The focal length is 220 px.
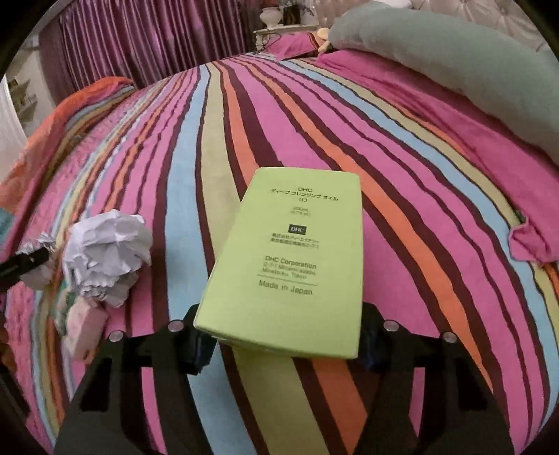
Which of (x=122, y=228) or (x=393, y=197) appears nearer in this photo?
(x=122, y=228)

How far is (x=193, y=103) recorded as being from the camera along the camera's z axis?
0.36m

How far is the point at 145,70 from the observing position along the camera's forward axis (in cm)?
148.8

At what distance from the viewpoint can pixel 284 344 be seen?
2.55 inches

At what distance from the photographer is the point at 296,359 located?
10.0 centimetres

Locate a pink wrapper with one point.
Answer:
(86, 329)

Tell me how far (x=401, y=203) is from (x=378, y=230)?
3.7 cm

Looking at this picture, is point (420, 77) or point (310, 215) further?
point (420, 77)

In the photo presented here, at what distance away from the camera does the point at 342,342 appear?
6.4 cm

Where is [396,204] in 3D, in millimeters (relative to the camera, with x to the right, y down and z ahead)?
(89, -20, 154)

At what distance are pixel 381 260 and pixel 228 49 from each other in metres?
2.61

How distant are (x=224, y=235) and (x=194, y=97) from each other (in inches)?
16.38

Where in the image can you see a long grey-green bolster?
(454, 60)

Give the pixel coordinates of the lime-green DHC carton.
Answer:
(293, 259)

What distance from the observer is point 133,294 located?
5.06 inches

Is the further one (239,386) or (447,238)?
(447,238)

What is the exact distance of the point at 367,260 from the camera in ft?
0.42

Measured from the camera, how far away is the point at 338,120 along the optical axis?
0.805 ft

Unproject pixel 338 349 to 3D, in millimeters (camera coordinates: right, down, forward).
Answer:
(18, 41, 63)

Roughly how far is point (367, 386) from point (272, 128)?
0.873 ft
